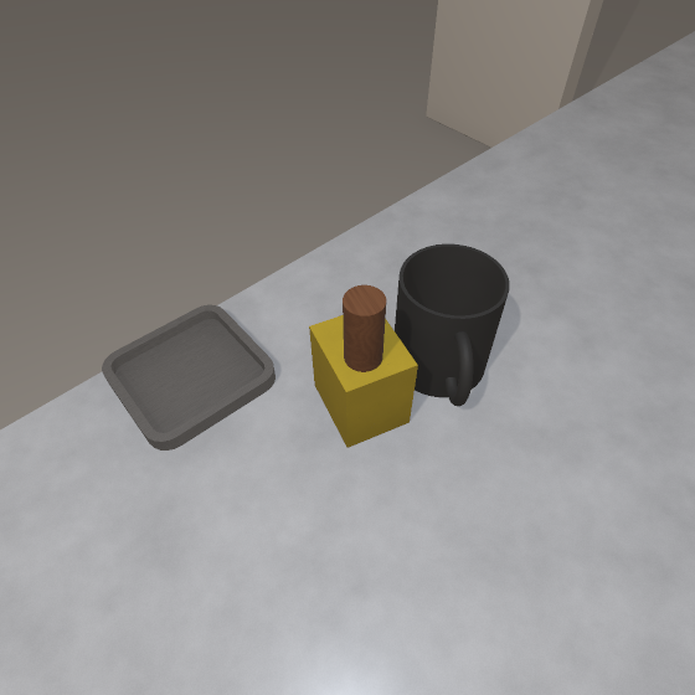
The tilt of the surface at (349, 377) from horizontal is 0°.
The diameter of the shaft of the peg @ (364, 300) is 0.029 metres.
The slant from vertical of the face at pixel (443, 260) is 0°.
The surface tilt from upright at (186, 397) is 90°.
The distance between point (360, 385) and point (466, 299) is 0.157 metres.
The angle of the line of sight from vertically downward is 40°.
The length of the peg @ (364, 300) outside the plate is 0.059 metres.
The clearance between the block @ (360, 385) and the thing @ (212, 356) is 0.036 metres.
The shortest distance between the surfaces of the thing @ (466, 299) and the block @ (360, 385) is 0.014 metres.
